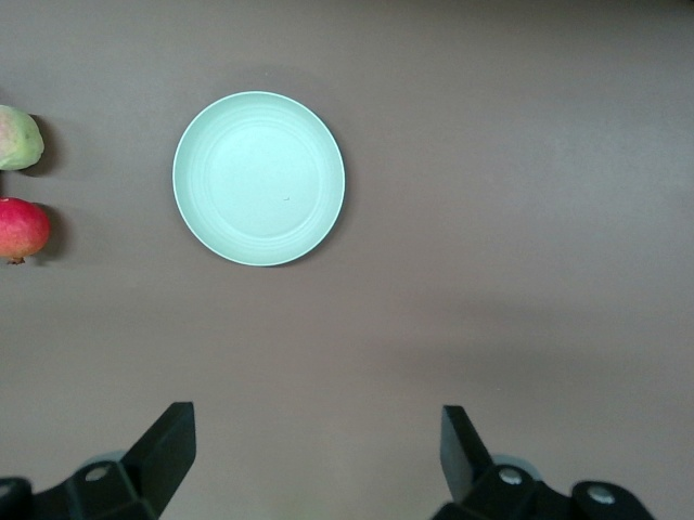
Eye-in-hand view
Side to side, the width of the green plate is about 22.7 centimetres.
